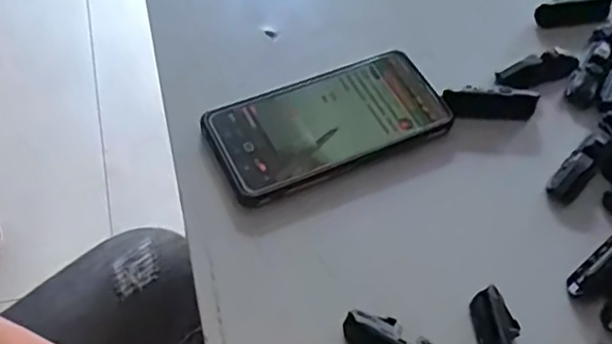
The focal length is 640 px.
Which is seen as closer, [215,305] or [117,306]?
[215,305]

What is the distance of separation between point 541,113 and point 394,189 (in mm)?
146

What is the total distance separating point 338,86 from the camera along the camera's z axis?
1.519 ft

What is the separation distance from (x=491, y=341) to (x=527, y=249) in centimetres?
7.6

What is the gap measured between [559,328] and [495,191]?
10.0 centimetres

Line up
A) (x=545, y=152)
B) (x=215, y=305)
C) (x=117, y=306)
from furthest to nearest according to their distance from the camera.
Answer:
(x=117, y=306) → (x=545, y=152) → (x=215, y=305)

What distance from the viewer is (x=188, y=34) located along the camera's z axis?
0.489 m

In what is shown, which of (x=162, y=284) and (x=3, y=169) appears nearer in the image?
(x=162, y=284)

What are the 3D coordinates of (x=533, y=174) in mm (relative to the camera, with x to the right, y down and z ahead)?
(162, 2, 451)

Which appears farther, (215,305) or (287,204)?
(287,204)

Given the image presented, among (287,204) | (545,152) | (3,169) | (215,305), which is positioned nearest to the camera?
(215,305)

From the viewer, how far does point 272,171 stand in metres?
0.422

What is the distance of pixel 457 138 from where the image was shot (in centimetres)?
45.7

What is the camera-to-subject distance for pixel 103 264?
53.4cm

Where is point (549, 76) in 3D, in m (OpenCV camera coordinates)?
(0.193, -0.076, 0.505)

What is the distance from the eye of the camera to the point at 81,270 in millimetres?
537

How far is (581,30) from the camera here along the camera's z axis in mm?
549

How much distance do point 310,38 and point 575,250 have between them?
255mm

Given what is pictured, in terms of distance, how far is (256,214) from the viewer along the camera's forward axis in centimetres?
40.9

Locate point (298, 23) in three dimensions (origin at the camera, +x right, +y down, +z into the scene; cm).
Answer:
(-0.6, -12.2, 52.3)

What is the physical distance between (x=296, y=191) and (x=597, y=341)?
0.680ft

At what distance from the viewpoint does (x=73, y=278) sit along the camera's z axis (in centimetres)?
53.2

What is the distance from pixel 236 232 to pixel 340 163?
8.7 centimetres
